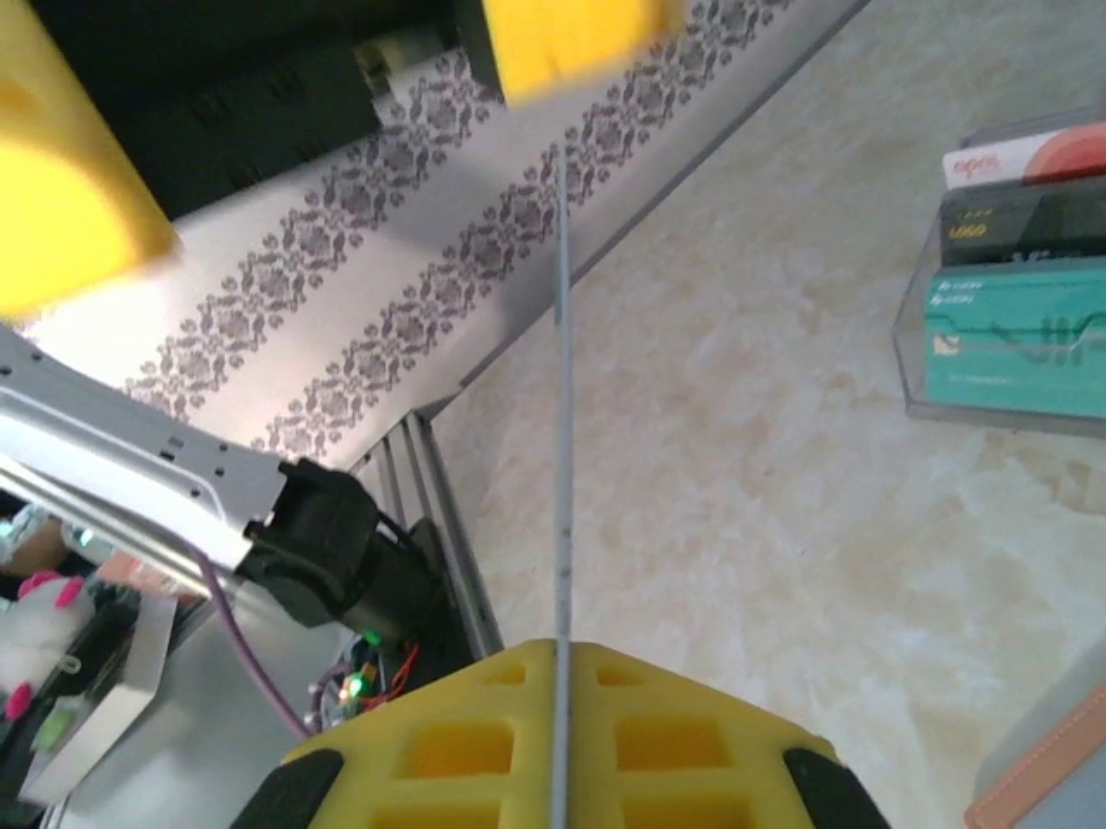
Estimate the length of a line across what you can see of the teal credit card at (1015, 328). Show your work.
Physical size ≈ 6.5 cm
Edges: (1015, 265), (1015, 410)
Size in the image = 410 - 265 = 145 px
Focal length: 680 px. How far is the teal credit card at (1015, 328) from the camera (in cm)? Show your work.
Distance from the camera = focal length * physical size / size in the image = 680 * 6.5 / 145 = 30.5 cm
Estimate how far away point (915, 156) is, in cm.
47.7
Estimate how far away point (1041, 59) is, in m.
0.45
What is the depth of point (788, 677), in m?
0.30
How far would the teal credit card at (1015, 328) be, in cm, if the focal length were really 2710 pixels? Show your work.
Distance from the camera = focal length * physical size / size in the image = 2710 * 6.5 / 145 = 121.5 cm
